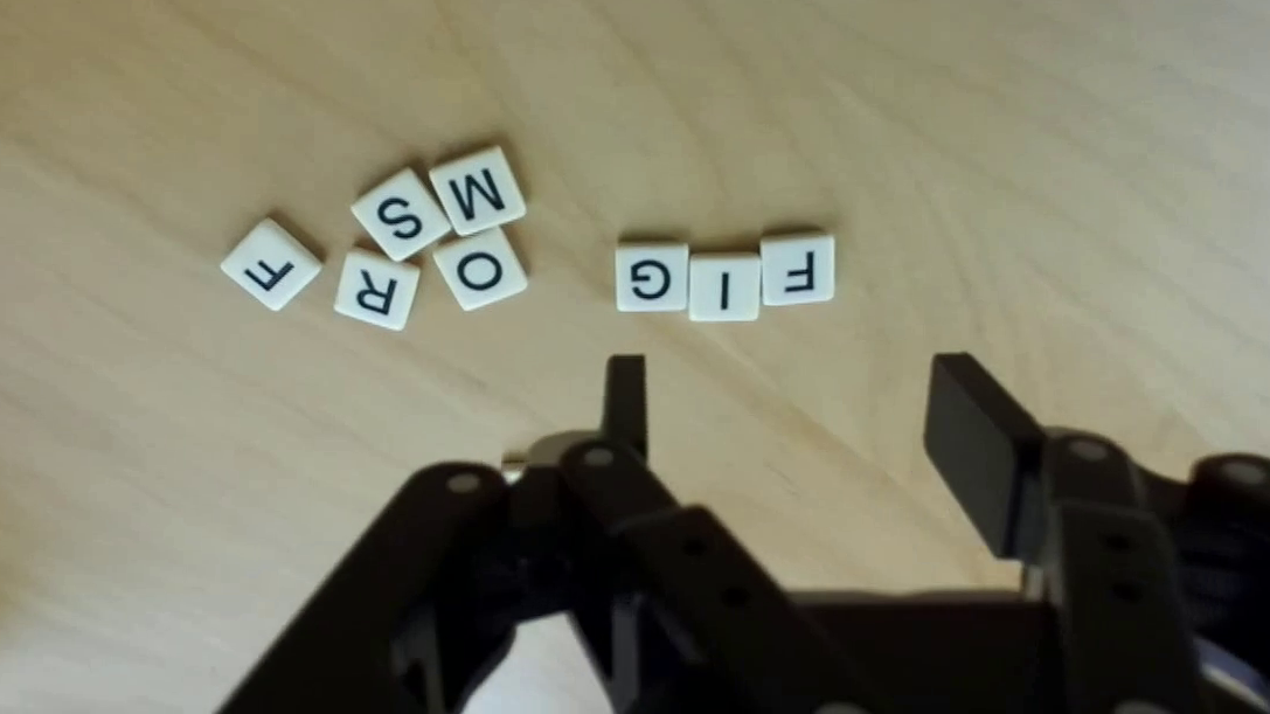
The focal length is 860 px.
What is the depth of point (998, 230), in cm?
21.9
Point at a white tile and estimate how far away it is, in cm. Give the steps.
Pixel: (271, 265)
Edges: (242, 239), (299, 291)
Size in the image = √((299 - 242)² + (291 - 239)²) = 77 px
Real size ≈ 1.9 cm
Distance = focal length × real size / size in the image = 860 × 1.9 / 77 = 21.2 cm
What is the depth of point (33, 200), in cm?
21.3
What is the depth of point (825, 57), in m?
0.20
